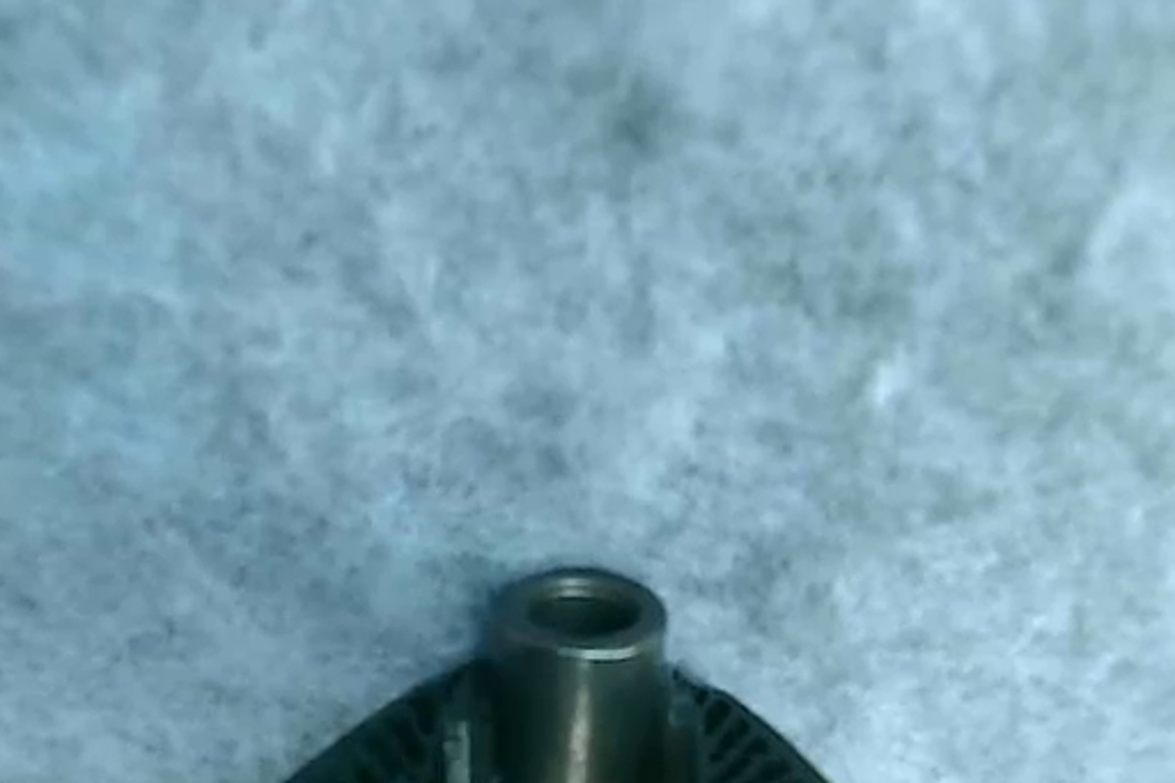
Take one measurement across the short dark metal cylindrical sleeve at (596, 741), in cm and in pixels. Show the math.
Physical size ≈ 1.7 cm
Edges: (492, 741), (657, 741)
Apparent size = 657 - 492 = 165 px
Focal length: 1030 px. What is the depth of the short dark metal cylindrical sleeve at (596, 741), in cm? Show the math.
Distance from the camera = focal length * physical size / apparent size = 1030 * 1.7 / 165 = 10.6 cm
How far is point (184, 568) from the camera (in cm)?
11.2
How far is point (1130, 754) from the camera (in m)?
0.119
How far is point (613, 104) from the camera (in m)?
0.091
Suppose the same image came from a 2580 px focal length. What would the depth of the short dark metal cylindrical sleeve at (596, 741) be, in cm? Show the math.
Distance from the camera = focal length * physical size / apparent size = 2580 * 1.7 / 165 = 26.6 cm
